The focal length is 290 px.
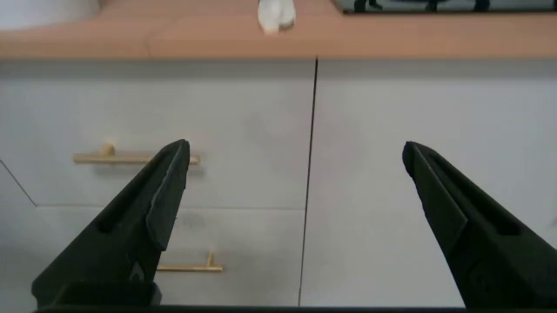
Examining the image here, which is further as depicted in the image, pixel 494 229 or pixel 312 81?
pixel 312 81

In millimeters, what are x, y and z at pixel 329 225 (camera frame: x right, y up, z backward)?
(83, -113, -460)

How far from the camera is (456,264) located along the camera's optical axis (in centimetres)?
9.1

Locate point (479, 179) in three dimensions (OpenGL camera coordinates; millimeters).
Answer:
(285, -34, -398)

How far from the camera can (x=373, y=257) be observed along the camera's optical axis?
0.523m

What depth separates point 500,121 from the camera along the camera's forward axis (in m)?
0.338

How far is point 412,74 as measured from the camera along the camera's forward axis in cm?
29.8

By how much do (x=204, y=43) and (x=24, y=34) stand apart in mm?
169

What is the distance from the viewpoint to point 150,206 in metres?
0.089

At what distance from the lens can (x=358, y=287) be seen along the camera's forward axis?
23.62 inches

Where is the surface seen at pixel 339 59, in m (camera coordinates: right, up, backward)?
(0.062, 0.097, -0.285)

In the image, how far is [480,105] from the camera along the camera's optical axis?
324mm

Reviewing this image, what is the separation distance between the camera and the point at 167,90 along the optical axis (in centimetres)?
30.3

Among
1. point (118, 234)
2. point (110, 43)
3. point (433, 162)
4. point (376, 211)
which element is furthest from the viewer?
point (376, 211)

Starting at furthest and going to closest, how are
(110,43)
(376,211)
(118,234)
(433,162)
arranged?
(376,211)
(110,43)
(433,162)
(118,234)

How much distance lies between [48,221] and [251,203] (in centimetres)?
32.8

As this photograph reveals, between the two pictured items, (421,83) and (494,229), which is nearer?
(494,229)

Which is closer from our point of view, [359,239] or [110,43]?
[110,43]

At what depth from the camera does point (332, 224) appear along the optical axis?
45.9 centimetres

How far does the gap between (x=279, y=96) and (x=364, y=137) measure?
12.0 cm

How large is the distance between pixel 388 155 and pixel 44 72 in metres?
0.398

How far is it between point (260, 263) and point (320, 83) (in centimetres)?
37.3

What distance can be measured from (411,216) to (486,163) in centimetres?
12.9
